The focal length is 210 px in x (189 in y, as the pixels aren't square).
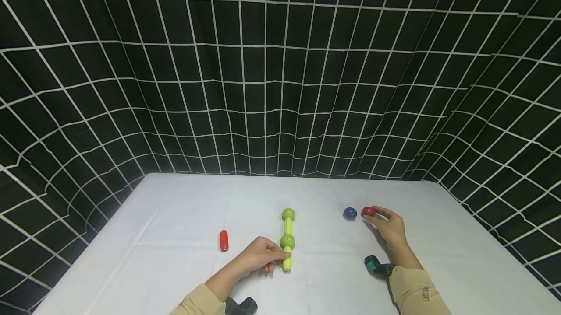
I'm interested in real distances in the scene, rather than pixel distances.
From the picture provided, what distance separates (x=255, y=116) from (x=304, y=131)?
148 millimetres

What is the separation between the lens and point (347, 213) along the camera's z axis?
566mm

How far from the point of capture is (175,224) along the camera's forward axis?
52.4cm

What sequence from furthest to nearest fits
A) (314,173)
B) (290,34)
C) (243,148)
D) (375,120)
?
(314,173) → (243,148) → (375,120) → (290,34)

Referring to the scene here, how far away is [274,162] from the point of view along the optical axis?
688 mm

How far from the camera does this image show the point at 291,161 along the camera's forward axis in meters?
0.693

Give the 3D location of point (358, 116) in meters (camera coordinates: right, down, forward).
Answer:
(0.234, -0.127, 0.589)

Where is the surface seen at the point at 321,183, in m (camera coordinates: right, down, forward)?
(0.153, 0.097, 0.700)

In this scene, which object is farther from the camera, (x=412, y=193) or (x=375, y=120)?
(x=412, y=193)

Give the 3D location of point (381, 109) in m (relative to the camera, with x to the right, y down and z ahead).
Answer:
(0.290, -0.147, 0.572)

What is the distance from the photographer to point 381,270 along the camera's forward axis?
1.423ft

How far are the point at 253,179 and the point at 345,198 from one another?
0.981 ft

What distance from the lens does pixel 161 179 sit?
661mm

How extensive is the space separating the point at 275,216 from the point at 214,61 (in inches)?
17.70

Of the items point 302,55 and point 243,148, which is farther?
point 243,148

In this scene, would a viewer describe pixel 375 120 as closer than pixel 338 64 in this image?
No

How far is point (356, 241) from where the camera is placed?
515mm

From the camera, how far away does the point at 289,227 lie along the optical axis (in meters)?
0.514

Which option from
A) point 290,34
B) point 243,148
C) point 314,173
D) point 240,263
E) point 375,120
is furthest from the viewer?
point 314,173

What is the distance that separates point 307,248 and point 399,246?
19.7cm

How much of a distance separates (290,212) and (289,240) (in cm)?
8.3

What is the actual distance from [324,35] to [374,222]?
0.500 m

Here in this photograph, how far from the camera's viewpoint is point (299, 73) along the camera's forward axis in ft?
1.619
